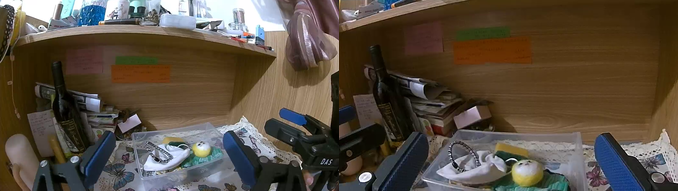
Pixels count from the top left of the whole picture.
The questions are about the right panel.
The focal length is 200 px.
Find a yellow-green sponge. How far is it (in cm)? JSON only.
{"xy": [511, 150], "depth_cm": 37.3}
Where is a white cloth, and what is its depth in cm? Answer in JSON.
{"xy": [470, 171], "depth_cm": 28.1}
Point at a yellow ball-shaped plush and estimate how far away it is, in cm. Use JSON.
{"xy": [527, 172], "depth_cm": 27.1}
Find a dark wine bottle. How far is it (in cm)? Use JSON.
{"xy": [386, 98], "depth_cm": 38.3}
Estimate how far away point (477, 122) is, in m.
0.49
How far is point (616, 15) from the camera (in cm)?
38.6
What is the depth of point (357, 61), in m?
0.44
